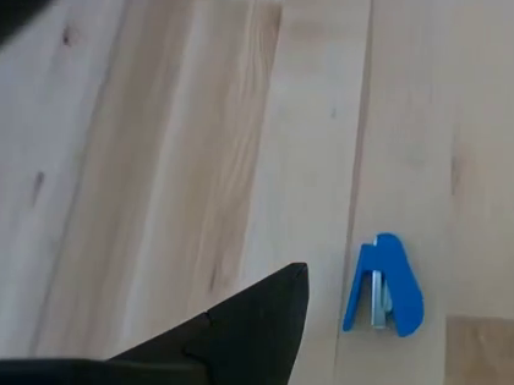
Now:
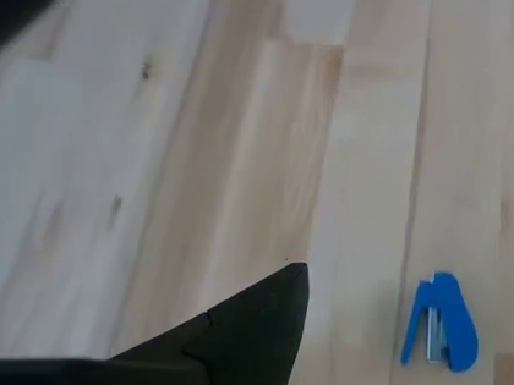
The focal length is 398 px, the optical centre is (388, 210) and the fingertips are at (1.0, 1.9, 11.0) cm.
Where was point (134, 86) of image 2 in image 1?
[53, 51]
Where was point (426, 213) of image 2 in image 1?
[372, 174]
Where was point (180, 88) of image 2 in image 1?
[105, 52]
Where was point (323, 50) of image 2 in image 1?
[260, 8]
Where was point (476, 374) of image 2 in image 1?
[423, 338]
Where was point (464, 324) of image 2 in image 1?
[409, 287]
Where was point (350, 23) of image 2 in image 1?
out of view
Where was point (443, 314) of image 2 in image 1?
[388, 277]
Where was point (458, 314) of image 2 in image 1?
[403, 277]
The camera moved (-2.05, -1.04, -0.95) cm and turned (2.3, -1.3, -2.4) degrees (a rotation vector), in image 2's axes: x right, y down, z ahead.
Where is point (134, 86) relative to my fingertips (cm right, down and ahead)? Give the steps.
In image 1: (53, 51)
Lens distortion: small
Without the rotation = (53, 51) rotated by (-2.3, 1.3, 2.4) degrees = (79, 59)
Parallax in x = 79 - 134 = -55 px
Pixels from centre = 79 - 388 = -309 px
Depth = (focal length * move right - pixels from centre * move ahead) / parallax = (398 * (-2.05) - (-309) * (-0.95)) / (-55) = (-815.9 - 293.55) / (-55) = -1109.45 / (-55) = 20.2 cm
Right of the camera ~ -13.1 cm
Down from the camera ~ -6.4 cm
From the fingertips = (right, down, depth) - fingertips = (-13.1, -6.4, 20.2) - (1.0, 1.9, 11.0) = (-14.1, -8.3, 9.2) cm
Would closing now pinch that exact spot? no
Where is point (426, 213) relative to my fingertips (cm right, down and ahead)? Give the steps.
In image 1: (372, 174)
Lens distortion: small
Without the rotation = (372, 174) rotated by (-2.3, 1.3, 2.4) degrees = (382, 190)
Parallax in x = 382 - 426 = -44 px
Pixels from centre = 382 - 388 = -6 px
Depth = (focal length * move right - pixels from centre * move ahead) / parallax = (398 * (-2.05) - (-6) * (-0.95)) / (-44) = (-815.9 - 5.7) / (-44) = -821.6 / (-44) = 18.7 cm
Right of the camera = (x - centre x) * depth / focal length = (426 - 388) * 18.7 / 398 = 1.8 cm
Down from the camera = (y - centre y) * depth / focal length = (213 - 210) * 18.7 / 398 = 0.1 cm
From the fingertips = (right, down, depth) - fingertips = (1.8, 0.1, 18.7) - (1.0, 1.9, 11.0) = (0.8, -1.8, 7.7) cm
Would closing now pinch that exact spot? no
